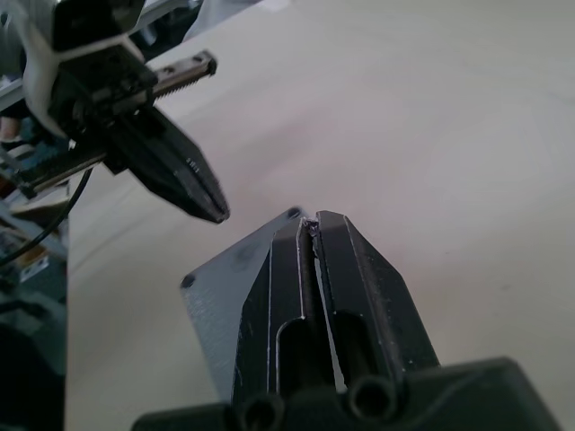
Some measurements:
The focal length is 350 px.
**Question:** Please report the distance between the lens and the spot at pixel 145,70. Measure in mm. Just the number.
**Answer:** 175

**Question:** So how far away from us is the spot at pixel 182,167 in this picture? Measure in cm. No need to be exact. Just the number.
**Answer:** 16

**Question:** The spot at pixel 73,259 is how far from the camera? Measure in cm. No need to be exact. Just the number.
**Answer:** 28

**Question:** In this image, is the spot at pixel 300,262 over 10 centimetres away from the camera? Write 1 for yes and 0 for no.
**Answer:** 0

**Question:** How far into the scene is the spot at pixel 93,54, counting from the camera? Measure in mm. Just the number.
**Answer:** 162

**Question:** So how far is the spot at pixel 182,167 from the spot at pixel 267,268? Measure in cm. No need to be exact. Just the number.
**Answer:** 10

